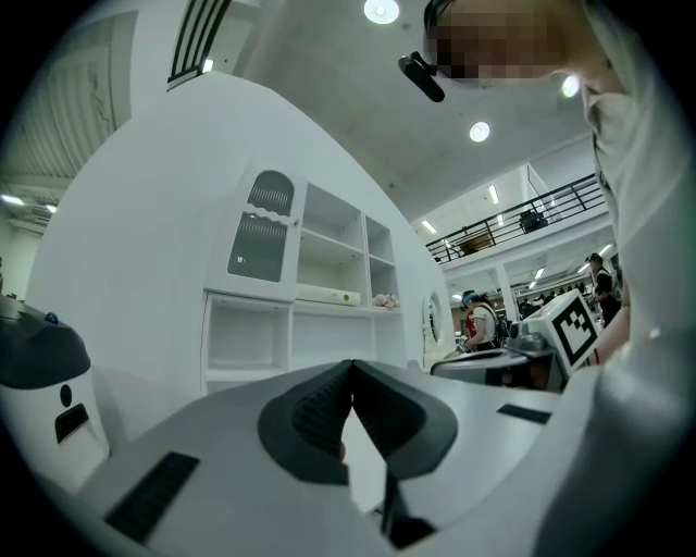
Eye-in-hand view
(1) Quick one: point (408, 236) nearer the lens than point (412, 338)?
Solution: nope
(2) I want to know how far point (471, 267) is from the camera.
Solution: around 3.29 meters
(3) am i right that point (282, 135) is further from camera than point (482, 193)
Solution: nope
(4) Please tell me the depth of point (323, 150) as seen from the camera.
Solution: around 1.33 meters
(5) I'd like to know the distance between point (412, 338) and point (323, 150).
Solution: around 1.93 meters
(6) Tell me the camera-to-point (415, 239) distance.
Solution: around 2.04 meters
